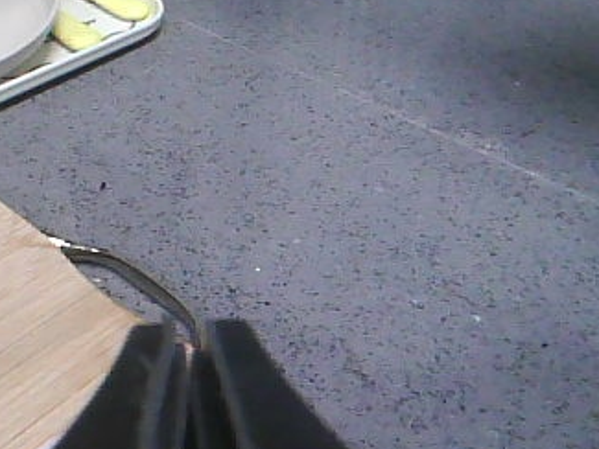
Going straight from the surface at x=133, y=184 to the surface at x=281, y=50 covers 0.16 metres.
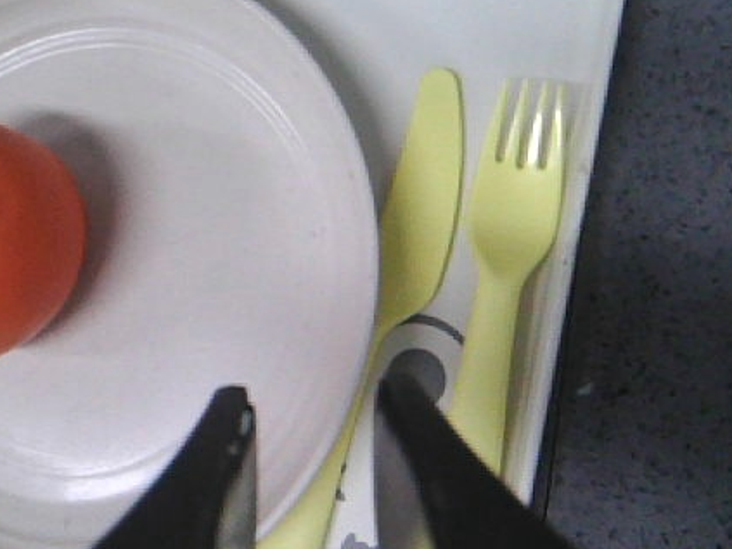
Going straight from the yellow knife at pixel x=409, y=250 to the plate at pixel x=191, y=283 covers 0.07 metres.
